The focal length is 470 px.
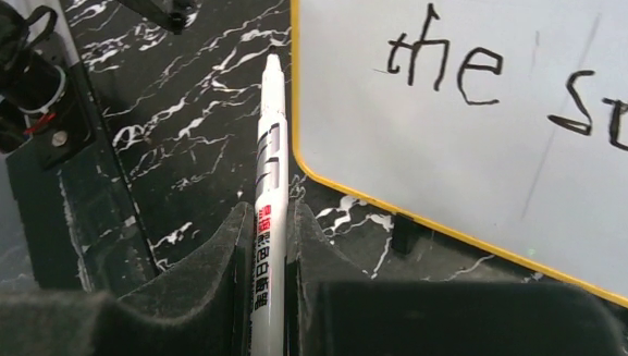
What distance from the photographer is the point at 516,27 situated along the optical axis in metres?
0.244

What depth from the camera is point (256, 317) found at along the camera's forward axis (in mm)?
111

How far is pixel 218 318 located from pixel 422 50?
0.241m

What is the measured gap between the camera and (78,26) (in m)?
0.585

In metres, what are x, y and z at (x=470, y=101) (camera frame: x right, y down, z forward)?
(0.092, -0.045, 0.278)

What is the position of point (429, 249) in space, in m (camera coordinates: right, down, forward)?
(0.086, 0.053, 0.359)

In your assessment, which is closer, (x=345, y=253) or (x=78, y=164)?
(x=345, y=253)

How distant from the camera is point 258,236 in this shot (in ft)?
0.427

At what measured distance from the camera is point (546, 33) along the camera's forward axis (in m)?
0.238

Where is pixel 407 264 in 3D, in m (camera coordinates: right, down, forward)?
(0.070, 0.064, 0.360)

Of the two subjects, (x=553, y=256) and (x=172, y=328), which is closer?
(x=172, y=328)

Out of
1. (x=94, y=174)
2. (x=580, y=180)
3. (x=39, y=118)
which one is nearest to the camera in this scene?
(x=580, y=180)

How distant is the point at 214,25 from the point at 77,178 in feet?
0.725

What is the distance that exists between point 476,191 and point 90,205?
36.9 cm

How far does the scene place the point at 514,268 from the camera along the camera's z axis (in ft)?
1.096

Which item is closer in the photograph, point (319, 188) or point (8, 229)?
point (319, 188)

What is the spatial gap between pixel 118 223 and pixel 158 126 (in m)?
0.106

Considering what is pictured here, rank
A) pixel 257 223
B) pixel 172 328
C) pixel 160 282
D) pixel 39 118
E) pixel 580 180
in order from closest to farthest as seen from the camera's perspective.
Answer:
pixel 172 328
pixel 160 282
pixel 257 223
pixel 580 180
pixel 39 118

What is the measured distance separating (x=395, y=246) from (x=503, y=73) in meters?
0.147

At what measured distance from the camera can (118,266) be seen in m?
0.434

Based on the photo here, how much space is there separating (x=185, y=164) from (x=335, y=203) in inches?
6.21

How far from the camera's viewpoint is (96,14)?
1.915 feet

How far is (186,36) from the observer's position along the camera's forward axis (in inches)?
20.52
